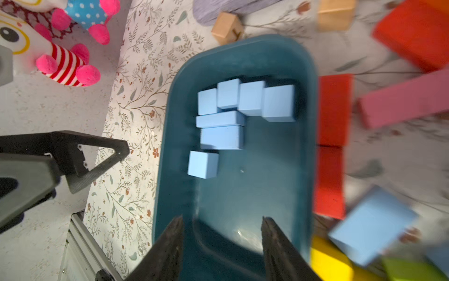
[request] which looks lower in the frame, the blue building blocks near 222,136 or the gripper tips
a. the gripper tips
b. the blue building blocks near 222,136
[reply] a.
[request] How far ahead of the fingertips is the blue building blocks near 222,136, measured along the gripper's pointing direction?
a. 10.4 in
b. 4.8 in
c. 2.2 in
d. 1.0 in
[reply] b.
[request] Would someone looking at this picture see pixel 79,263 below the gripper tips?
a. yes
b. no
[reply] a.
